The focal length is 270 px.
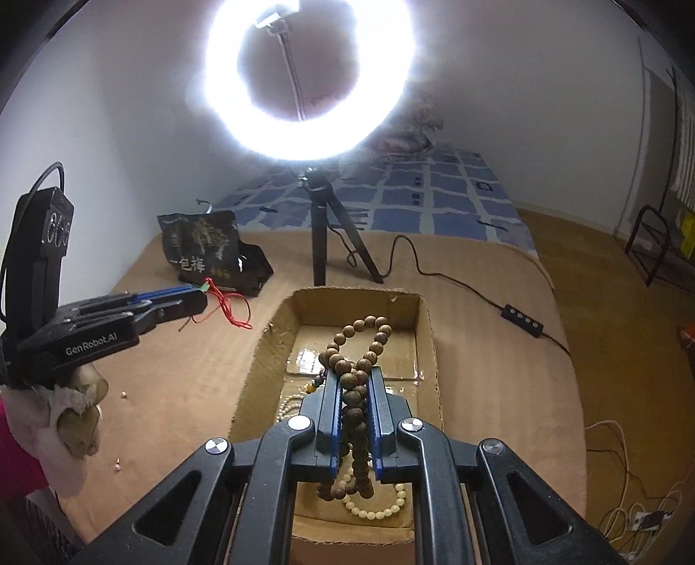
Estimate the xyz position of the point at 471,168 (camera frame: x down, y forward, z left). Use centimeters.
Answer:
(-56.1, 93.9, -51.0)

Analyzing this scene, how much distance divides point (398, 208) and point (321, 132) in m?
0.435

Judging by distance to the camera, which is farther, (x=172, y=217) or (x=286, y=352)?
(x=172, y=217)

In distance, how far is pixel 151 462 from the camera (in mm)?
222

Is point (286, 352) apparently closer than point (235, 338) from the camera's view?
Yes

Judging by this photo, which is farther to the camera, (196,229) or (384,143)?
(384,143)

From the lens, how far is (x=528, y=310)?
1.167 feet

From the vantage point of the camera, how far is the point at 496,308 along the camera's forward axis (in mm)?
363

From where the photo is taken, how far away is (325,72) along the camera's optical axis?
0.199m

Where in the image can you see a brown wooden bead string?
[354, 343]

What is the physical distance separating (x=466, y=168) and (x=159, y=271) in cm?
112.9

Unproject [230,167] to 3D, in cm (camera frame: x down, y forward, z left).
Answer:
(-53.6, 89.0, 47.4)

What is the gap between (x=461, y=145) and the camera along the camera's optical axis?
3.965 ft

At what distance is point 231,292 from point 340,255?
209 mm

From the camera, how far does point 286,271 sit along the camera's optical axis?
1.551 ft

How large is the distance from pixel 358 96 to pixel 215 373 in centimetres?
37.2

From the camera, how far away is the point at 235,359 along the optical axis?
338 millimetres

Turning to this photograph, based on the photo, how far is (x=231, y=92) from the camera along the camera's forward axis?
24.1 cm

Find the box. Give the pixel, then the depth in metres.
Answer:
[428,330], 0.275 metres
